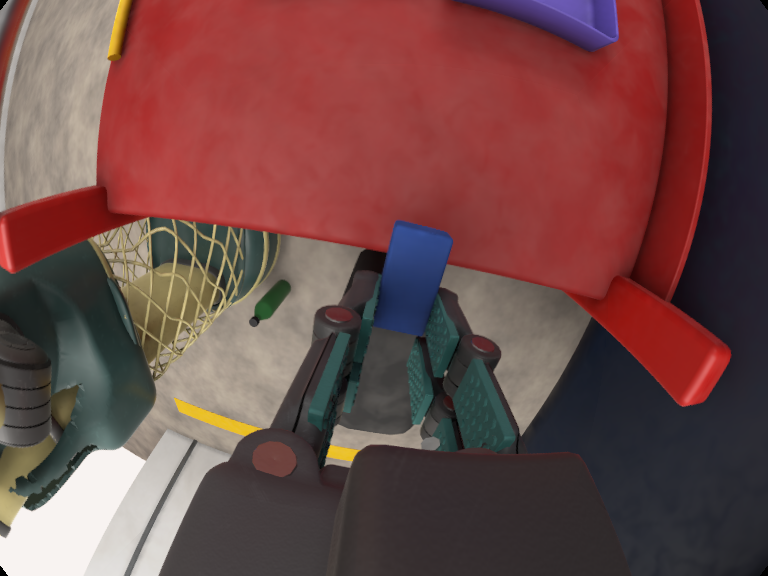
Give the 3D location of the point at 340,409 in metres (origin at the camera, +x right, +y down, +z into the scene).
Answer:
(-0.017, 0.048, 0.106)

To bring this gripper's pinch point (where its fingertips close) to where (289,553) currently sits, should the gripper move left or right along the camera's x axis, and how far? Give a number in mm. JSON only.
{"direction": "left", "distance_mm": 18}

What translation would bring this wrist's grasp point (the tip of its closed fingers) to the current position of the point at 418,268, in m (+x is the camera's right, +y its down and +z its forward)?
(0.009, -0.034, -0.012)

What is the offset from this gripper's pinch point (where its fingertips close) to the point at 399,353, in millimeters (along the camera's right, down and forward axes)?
(16, 67, 261)

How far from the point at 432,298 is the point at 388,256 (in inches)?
1.09

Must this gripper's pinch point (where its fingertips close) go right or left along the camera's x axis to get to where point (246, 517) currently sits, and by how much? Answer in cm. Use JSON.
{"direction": "left", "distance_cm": 2.6}

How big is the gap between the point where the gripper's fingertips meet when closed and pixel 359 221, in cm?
9.7

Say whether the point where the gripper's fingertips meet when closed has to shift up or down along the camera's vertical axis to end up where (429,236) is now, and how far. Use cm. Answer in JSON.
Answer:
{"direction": "up", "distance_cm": 4.7}

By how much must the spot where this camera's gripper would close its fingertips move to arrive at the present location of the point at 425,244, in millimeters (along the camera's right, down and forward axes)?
(12, -44, -16)

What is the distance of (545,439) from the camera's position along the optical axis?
338mm

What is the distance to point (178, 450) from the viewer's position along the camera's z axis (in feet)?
5.044

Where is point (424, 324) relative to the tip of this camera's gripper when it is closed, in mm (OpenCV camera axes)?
(14, -8, -1)

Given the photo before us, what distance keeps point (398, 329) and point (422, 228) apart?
4.8 cm

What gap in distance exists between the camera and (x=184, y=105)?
0.156 m

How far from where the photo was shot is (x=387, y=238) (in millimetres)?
199

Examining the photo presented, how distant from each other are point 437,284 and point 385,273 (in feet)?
0.077

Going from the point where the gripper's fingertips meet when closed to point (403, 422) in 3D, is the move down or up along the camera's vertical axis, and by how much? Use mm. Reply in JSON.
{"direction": "down", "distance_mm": 208}

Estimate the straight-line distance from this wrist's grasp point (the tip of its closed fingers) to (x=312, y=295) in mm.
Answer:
1049

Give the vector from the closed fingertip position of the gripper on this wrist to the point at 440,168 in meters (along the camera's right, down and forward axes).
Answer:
(0.033, -0.106, 0.045)

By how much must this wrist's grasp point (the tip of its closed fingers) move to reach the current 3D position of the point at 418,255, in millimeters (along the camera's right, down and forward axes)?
(9, -39, -14)
